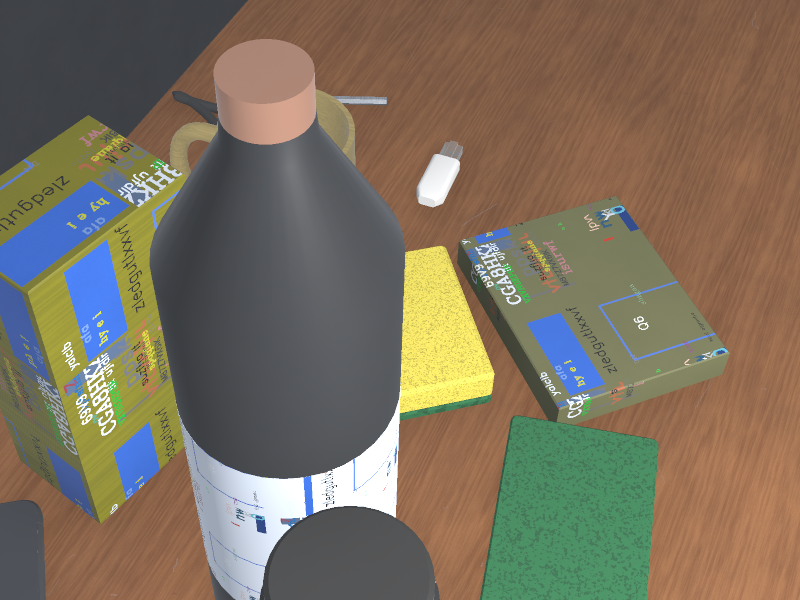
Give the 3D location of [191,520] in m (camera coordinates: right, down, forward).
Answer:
(-0.104, 0.110, 0.627)

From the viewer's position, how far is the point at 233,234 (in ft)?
1.28

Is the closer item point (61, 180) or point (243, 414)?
point (243, 414)

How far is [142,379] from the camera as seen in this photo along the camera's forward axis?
58.7 cm

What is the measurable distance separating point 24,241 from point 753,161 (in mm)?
487

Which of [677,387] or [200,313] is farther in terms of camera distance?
[677,387]

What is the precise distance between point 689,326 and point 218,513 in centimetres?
30.6

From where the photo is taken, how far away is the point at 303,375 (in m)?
0.42

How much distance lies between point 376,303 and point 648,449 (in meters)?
0.26

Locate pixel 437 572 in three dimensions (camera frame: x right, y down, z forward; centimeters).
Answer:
(1.8, 13.3, 61.1)

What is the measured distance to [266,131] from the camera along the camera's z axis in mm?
370

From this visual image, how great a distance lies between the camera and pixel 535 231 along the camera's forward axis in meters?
0.73

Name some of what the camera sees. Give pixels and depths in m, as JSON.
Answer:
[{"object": "plug", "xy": [439, 175], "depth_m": 0.774}]

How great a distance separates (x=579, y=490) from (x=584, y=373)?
0.08 metres

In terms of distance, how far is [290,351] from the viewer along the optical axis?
1.329ft

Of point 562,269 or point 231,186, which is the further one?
point 562,269

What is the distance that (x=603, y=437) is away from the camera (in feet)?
2.05

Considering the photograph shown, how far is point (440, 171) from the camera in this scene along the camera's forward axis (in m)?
0.78
